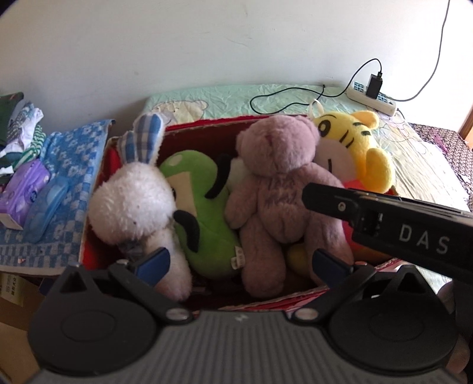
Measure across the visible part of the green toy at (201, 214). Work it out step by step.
Actual span ≈ 12.3 cm
Edge pixels: (192, 150), (211, 279)
Span in the image = √((211 − 192)² + (279 − 150)²) = 130 px
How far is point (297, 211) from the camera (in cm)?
16.3
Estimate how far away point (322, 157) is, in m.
0.20
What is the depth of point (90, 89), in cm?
46.4
